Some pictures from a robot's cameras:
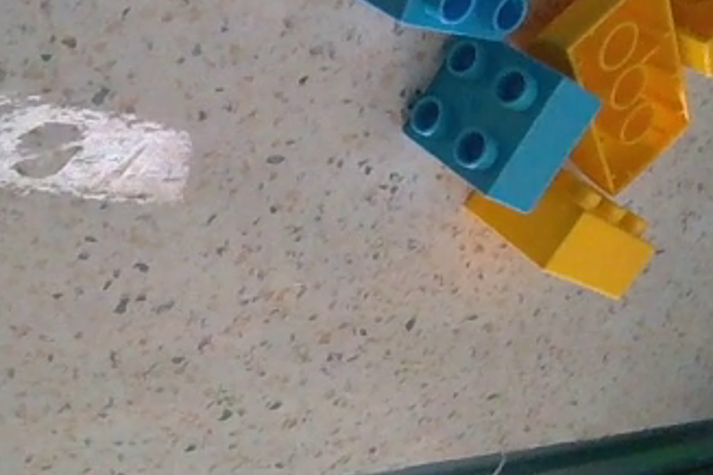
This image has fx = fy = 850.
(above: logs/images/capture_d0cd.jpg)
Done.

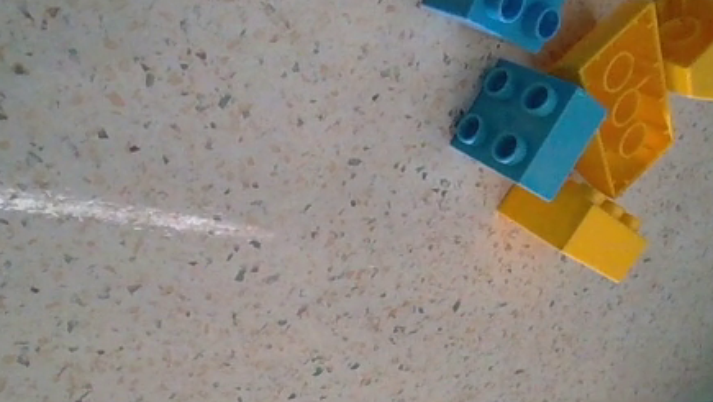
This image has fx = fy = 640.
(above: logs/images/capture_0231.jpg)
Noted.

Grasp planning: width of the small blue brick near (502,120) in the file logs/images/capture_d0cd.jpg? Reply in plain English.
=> I'd say 3.6 centimeters.
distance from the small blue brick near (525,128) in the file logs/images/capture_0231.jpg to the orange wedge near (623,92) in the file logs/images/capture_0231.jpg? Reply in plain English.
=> Close to 4.6 centimeters.
